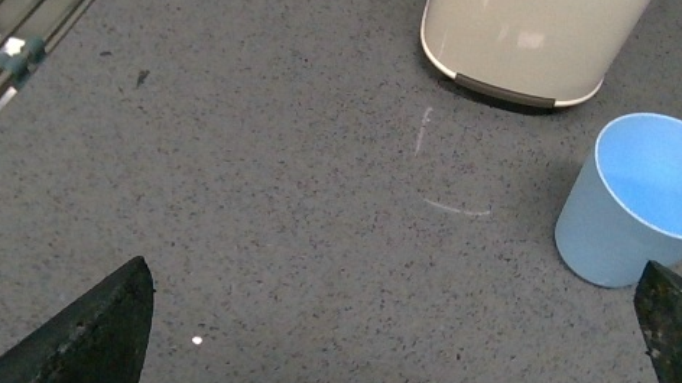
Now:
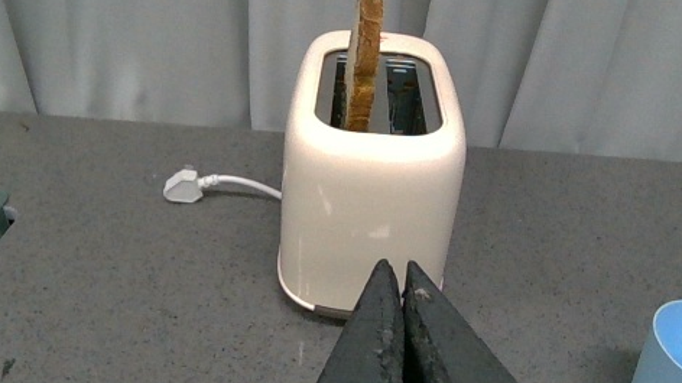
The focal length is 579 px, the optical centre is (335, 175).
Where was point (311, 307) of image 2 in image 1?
[452, 74]
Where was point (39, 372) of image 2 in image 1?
[171, 87]
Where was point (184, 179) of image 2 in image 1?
out of view
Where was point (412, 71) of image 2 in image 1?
out of view
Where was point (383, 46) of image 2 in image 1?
out of view
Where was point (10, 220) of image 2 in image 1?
out of view
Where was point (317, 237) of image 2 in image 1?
out of view
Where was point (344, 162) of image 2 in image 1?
out of view
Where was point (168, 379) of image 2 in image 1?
[294, 118]
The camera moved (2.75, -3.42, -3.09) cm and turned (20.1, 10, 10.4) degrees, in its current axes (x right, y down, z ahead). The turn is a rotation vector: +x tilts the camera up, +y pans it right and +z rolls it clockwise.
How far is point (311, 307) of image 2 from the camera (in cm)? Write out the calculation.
Match in image 1: (452, 74)
Lens distortion: small
Corrected for the turn = (452, 74) rotated by (-20.1, -10, -10.4) degrees = (347, 269)
Parallax in y = 269 - 307 = -38 px
Pixels from centre = 269 - 175 = 94 px
Depth = (focal length * move down - pixels from centre * move ahead) / parallax = (579 * (-3.42) - 94 * (-3.09)) / (-38) = (-1980.18 - (-290.46)) / (-38) = -1689.72 / (-38) = 44.5 cm
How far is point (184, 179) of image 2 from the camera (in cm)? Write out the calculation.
Match in image 1: out of view, so can't triangulate
Depth by eye ≈ 57.2 cm
